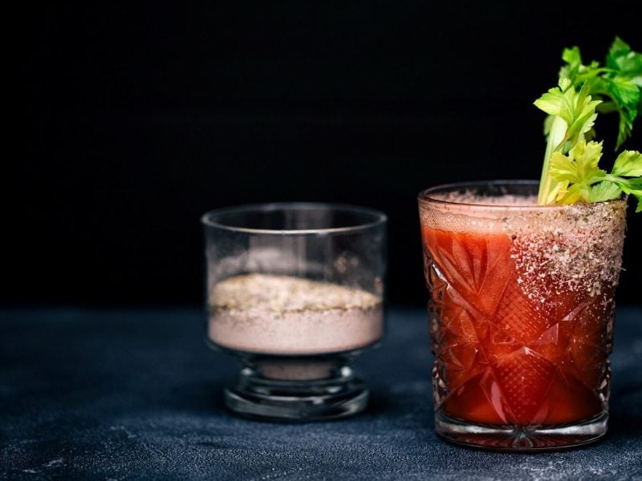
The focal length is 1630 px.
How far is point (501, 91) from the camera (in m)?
0.89
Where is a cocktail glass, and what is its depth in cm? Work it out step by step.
Pixel: (519, 313)
Edge pixels: (509, 181), (529, 448)
Apparent span = √((529 − 509)² + (448 − 181)²) = 268 px
Real span ≈ 10.9 cm
Distance = focal length × real span / apparent span = 1630 × 10.9 / 268 = 66.3 cm
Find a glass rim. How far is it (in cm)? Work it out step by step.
Pixel: (483, 206)
Edge pixels: (419, 193), (623, 201)
Apparent span = √((623 − 419)² + (201 − 193)²) = 204 px
Real span ≈ 8.6 cm
Distance = focal length × real span / apparent span = 1630 × 8.6 / 204 = 68.7 cm
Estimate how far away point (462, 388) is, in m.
0.68
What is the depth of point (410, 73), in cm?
89.8
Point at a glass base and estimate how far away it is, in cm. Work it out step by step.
Pixel: (520, 434)
Edge pixels: (436, 433), (603, 434)
Apparent span = √((603 − 436)² + (434 − 433)²) = 167 px
Real span ≈ 6.9 cm
Distance = focal length × real span / apparent span = 1630 × 6.9 / 167 = 67.3 cm
